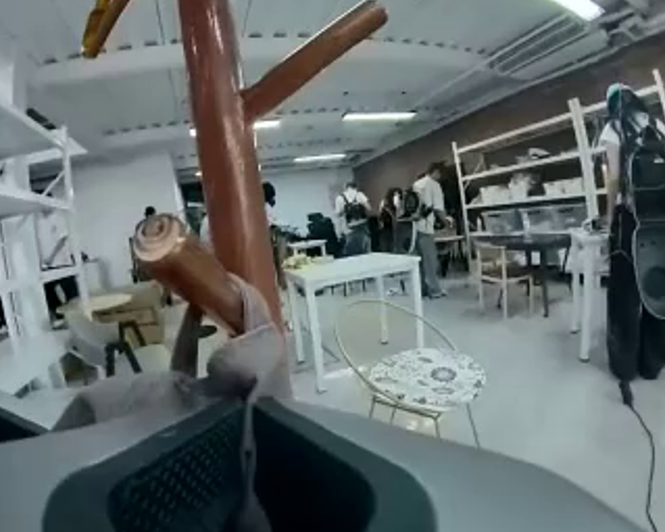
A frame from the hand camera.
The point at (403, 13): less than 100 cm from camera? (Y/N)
N
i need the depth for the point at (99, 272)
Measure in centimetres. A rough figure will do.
Around 415 cm
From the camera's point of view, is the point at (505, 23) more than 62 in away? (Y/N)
Y
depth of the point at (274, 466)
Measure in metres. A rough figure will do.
Around 0.10 m
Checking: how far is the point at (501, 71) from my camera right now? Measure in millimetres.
Around 3635 mm
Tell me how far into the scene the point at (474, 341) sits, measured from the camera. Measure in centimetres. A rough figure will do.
Around 248 cm
